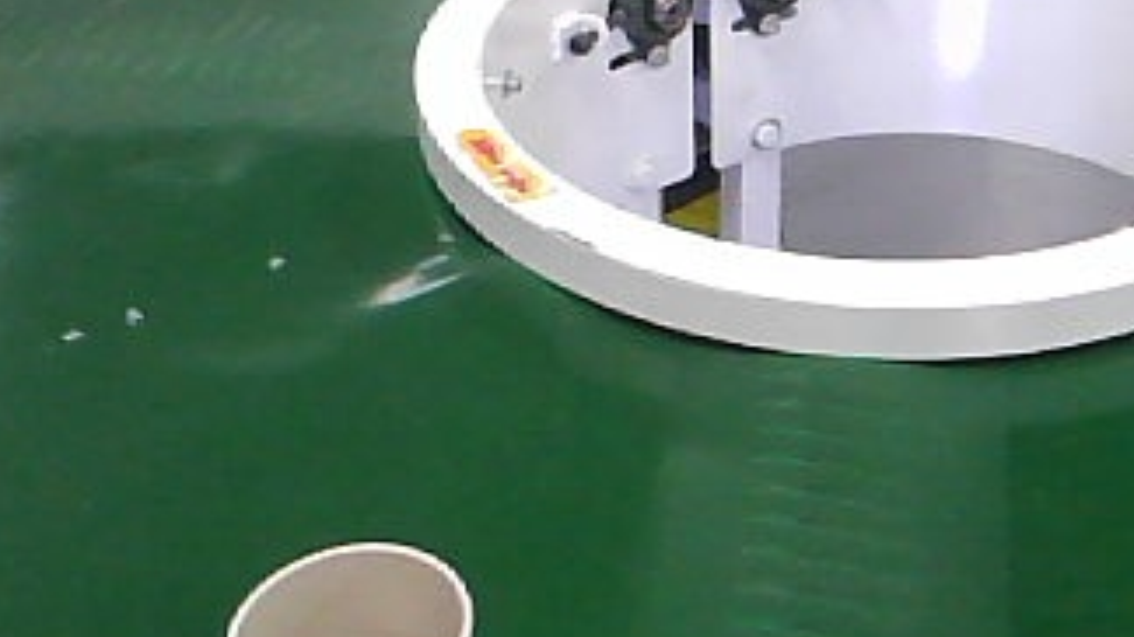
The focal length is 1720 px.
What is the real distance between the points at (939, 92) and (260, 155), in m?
0.59
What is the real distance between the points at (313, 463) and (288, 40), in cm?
44.6
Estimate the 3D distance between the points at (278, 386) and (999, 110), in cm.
73.0
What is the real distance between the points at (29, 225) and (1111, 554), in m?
0.63
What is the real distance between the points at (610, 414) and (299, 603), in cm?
25.2
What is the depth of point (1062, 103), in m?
1.39
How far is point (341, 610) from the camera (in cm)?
60.3
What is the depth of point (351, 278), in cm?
93.9
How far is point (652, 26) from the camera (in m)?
1.26
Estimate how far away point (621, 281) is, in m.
0.88
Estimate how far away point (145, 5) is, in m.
1.24
